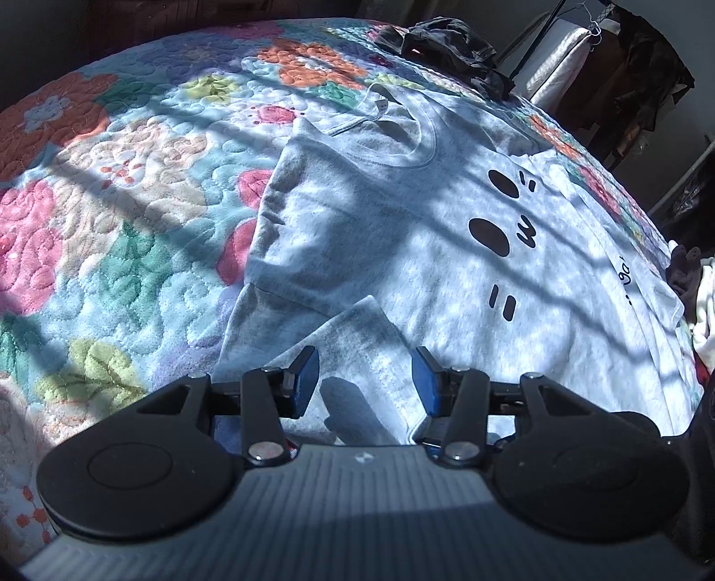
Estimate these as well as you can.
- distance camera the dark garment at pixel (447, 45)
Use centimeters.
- 58.8 cm
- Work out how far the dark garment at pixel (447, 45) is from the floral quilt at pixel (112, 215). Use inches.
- 28.1 in
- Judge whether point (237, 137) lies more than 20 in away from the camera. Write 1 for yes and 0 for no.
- 0
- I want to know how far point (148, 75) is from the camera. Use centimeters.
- 28.0 cm
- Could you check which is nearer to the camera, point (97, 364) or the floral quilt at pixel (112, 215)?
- point (97, 364)
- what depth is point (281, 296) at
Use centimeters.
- 19.5 cm
